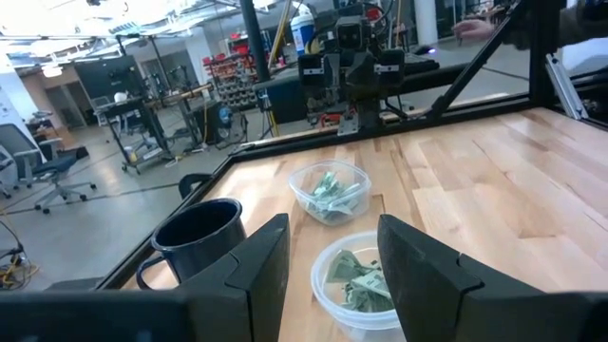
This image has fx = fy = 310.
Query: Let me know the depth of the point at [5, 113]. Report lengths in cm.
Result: 332 centimeters
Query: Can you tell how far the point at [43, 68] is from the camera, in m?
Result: 3.67 meters
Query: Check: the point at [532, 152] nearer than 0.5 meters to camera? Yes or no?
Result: yes
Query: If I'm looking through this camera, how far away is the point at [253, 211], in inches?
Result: 16 inches
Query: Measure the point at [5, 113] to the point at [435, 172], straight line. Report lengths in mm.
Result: 4572 millimeters
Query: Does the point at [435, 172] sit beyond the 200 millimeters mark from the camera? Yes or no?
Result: yes
